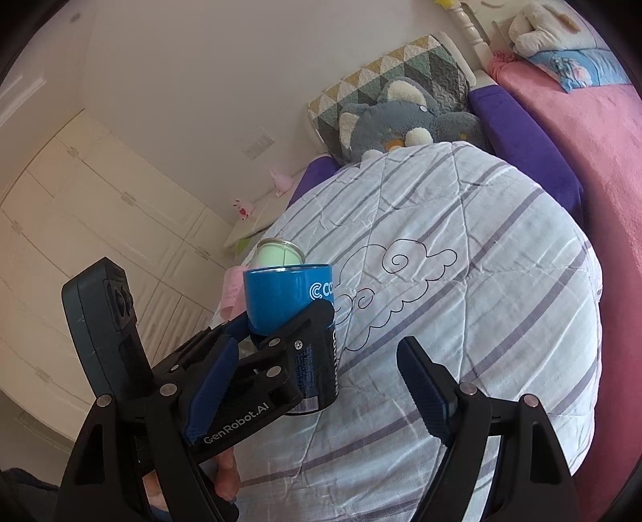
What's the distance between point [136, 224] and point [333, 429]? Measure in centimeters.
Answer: 204.3 centimeters
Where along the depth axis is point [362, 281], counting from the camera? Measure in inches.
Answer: 9.4 inches
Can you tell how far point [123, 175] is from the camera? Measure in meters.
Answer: 1.442 meters
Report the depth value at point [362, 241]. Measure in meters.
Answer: 0.271 meters
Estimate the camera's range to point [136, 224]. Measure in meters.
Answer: 1.537 meters
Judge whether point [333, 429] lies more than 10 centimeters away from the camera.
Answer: yes
